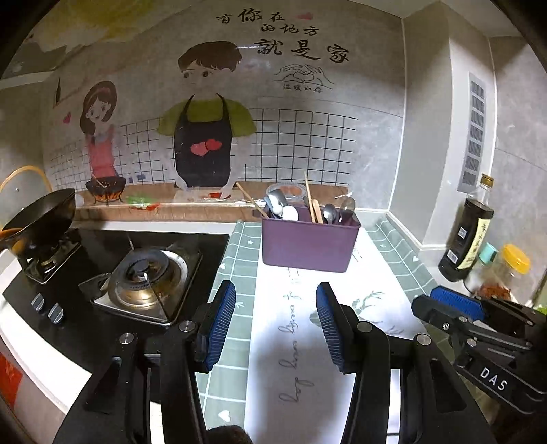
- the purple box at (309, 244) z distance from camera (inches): 15.6
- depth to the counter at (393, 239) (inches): 19.7
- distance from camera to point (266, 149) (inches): 19.9
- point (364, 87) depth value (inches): 16.3
